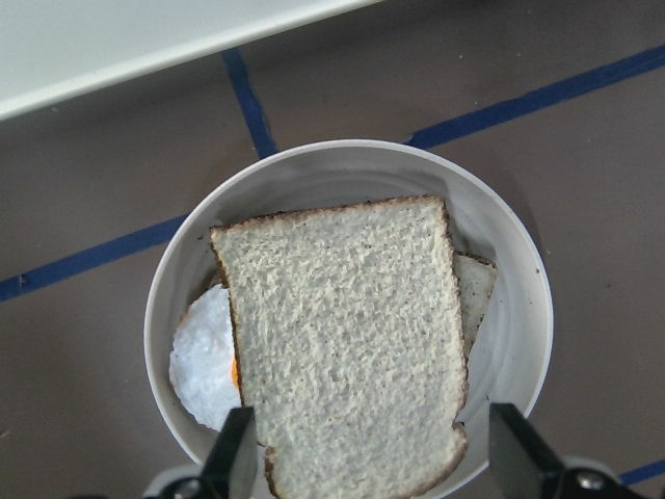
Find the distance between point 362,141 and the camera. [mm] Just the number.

210

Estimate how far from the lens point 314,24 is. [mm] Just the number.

223

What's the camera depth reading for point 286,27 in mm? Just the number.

216

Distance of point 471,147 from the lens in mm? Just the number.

242

